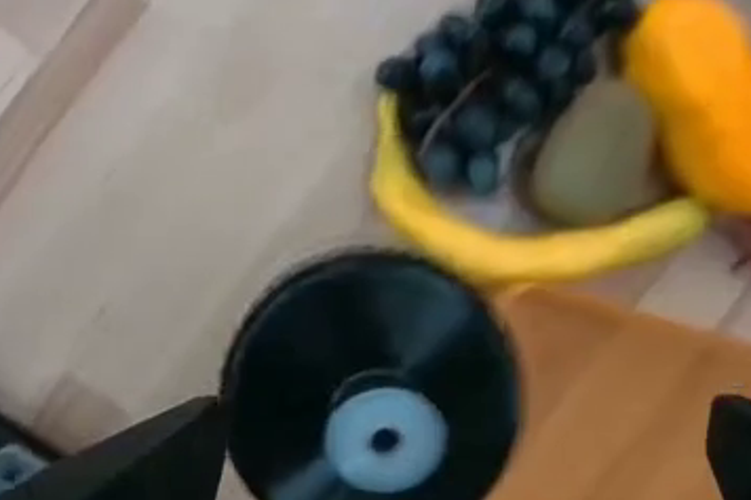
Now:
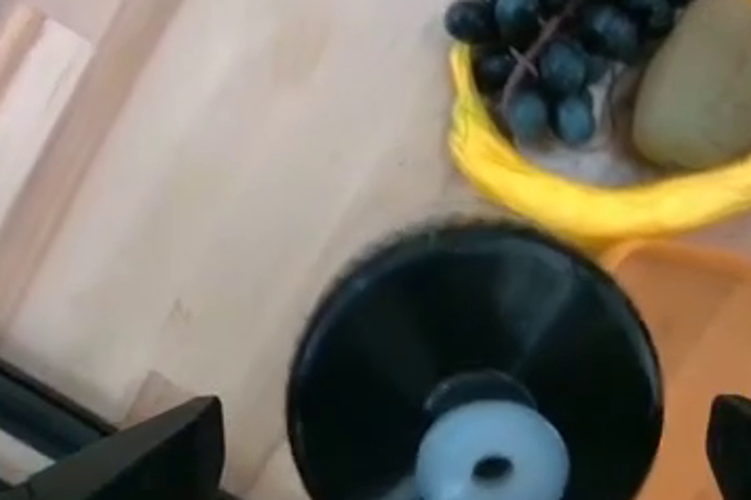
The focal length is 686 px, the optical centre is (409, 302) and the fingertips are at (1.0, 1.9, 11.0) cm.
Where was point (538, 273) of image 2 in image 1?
[431, 292]
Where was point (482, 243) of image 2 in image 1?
[390, 269]
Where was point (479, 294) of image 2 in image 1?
[386, 309]
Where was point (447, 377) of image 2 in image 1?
[354, 368]
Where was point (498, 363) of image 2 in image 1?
[395, 361]
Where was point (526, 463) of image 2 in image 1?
[413, 435]
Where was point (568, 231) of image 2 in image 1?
[471, 270]
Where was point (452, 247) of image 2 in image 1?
[366, 271]
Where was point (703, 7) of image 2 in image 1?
[597, 89]
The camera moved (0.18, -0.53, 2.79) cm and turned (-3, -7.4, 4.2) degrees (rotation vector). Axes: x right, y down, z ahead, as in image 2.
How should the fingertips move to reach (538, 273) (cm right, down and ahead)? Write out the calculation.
In image 1: (431, 292)
Lens distortion: small
Without the rotation = (431, 292) rotated by (3, 7.4, -4.2) degrees = (519, 251)
Disparity in y = 251 - 273 = -22 px
Pixels from centre = 251 - 302 = -51 px
Depth = (focal length * move down - pixels from centre * move ahead) / disparity = (686 * (-0.53) - (-51) * 2.79) / (-22) = (-363.58 - (-142.29)) / (-22) = -221.29 / (-22) = 10.1 cm
Right of the camera = (x - centre x) * depth / focal length = (538 - 409) * 10.1 / 686 = 1.9 cm
Down from the camera = (y - centre y) * depth / focal length = (273 - 302) * 10.1 / 686 = -0.4 cm
From the fingertips = (right, down, depth) - fingertips = (1.9, -0.4, 10.1) - (1.0, 1.9, 11.0) = (0.9, -2.3, -0.9) cm
If I closed now, would that point be between the fingertips? no
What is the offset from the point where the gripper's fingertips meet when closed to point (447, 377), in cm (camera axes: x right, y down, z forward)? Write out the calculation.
In image 1: (354, 368)
Lens distortion: small
Without the rotation = (354, 368) rotated by (3, 7.4, -4.2) degrees = (446, 332)
Disparity in y = 332 - 377 = -45 px
Pixels from centre = 332 - 302 = 30 px
Depth = (focal length * move down - pixels from centre * move ahead) / disparity = (686 * (-0.53) - 30 * 2.79) / (-45) = (-363.58 - 83.7) / (-45) = -447.28 / (-45) = 9.9 cm
Right of the camera = (x - centre x) * depth / focal length = (447 - 409) * 9.9 / 686 = 0.5 cm
Down from the camera = (y - centre y) * depth / focal length = (377 - 302) * 9.9 / 686 = 1.1 cm
From the fingertips = (right, down, depth) - fingertips = (0.5, 1.1, 9.9) - (1.0, 1.9, 11.0) = (-0.5, -0.8, -1.1) cm
If I closed now, would that point be between the fingertips? maybe
